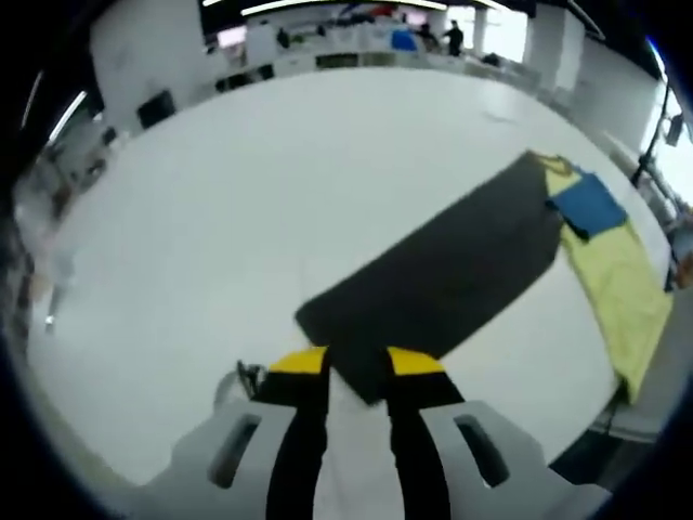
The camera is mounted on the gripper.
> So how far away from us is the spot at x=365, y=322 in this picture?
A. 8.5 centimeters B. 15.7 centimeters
B
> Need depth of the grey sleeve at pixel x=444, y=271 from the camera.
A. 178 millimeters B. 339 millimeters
A
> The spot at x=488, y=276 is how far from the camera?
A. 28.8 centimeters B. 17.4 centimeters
B
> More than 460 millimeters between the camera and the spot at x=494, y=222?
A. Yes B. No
B
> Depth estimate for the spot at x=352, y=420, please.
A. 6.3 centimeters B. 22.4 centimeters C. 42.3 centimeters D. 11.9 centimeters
D
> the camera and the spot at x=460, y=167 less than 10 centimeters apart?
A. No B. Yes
A
